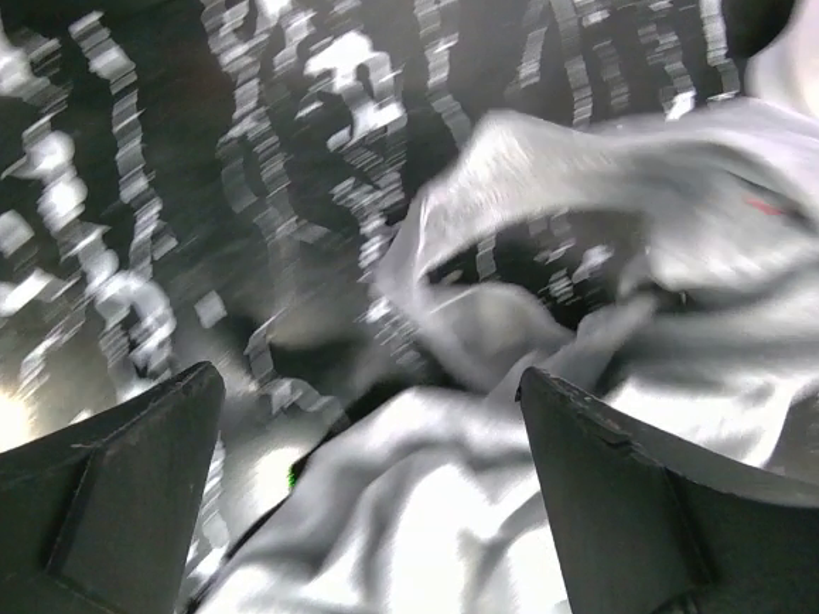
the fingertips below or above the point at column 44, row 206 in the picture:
below
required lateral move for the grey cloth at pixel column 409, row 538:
right
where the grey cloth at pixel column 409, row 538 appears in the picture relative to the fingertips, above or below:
below
